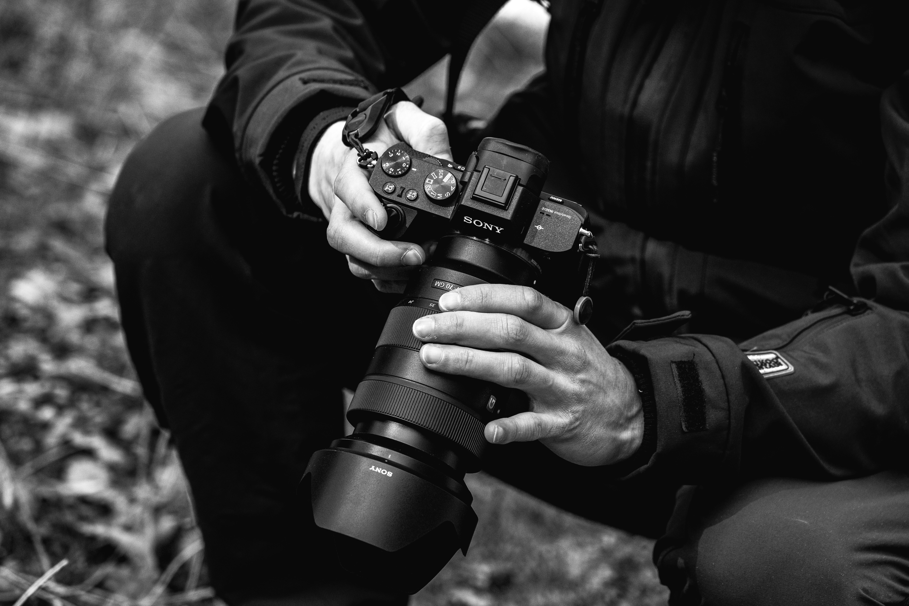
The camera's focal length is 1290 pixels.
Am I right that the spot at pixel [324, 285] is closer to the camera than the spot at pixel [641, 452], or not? Nope
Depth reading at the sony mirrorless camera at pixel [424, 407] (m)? I'd say 0.719 metres.
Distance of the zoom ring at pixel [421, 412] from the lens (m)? Around 0.718 metres.
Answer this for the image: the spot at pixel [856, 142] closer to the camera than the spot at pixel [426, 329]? Nope
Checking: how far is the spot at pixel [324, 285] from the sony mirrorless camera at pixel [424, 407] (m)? approx 0.236 metres
